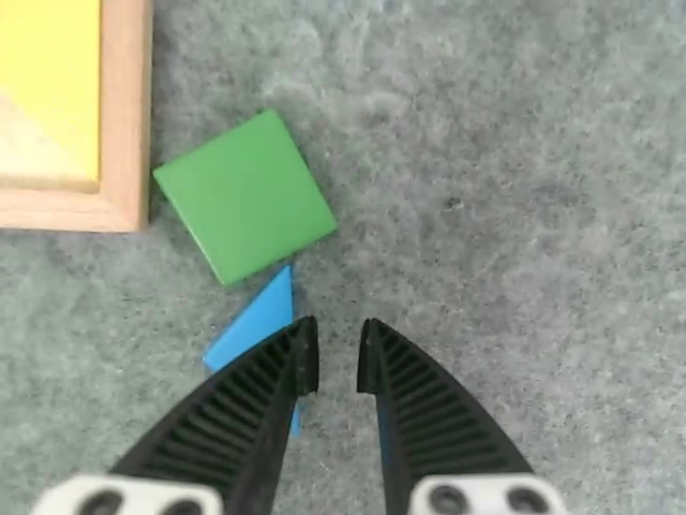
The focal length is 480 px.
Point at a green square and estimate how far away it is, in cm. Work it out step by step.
Position in the image: (243, 192)
Edges: (213, 139), (278, 259)
Size in the image = sqrt((278 - 213)^2 + (259 - 139)^2) = 136 px
Physical size: about 3.5 cm
Depth = focal length * physical size / size in the image = 480 * 3.5 / 136 = 12.4 cm
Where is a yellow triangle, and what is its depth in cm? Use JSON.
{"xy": [48, 37], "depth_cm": 11.6}
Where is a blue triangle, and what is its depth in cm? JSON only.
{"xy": [268, 313], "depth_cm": 13.1}
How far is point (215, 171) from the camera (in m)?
0.125
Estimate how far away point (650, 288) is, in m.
0.154
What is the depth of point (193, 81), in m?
0.131
